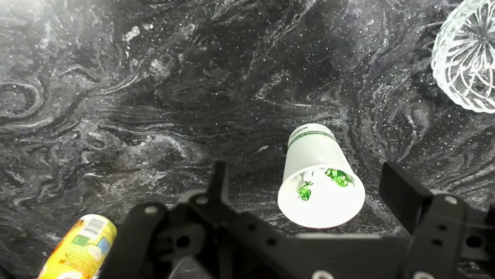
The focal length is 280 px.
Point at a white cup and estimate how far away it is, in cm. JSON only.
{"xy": [314, 150], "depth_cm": 31.2}
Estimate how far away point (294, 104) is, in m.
0.367
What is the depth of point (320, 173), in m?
0.358
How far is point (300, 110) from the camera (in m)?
0.371
